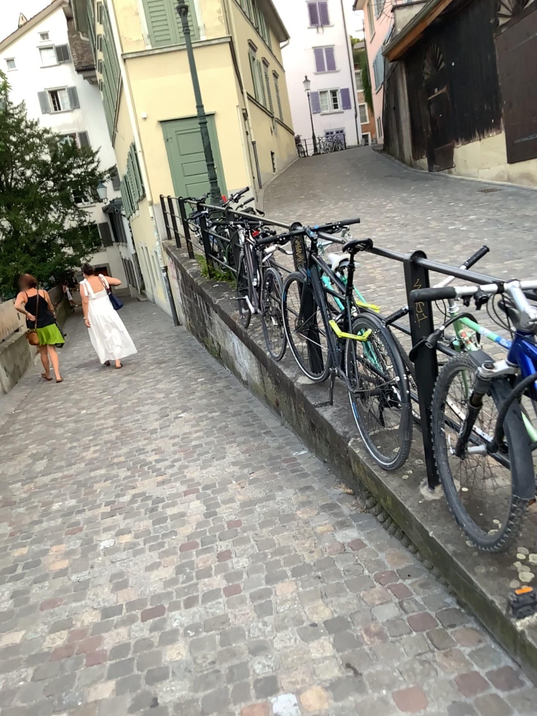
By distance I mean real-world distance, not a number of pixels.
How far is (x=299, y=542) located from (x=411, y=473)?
26.6 inches

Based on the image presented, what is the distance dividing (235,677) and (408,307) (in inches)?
58.2

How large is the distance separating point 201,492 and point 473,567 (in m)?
1.95

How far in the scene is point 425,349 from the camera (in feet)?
7.66

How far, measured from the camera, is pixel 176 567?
2.80 m

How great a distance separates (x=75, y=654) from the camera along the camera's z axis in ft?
7.57

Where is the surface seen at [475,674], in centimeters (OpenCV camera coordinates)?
(64, 99, 184)

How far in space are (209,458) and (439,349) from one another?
233cm

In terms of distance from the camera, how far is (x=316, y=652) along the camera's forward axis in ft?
6.77

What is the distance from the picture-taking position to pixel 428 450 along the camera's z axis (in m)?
2.36

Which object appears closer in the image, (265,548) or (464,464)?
(464,464)

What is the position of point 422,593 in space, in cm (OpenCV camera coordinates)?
(58, 91, 226)

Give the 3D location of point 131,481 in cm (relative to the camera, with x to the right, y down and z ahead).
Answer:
(-95, 86, 407)

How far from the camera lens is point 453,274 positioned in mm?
1748

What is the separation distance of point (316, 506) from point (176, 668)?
48.4 inches

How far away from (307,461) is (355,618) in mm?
1645

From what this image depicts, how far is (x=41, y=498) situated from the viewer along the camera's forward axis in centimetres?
406

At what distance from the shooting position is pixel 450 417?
225 centimetres

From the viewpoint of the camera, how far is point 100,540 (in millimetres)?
3254
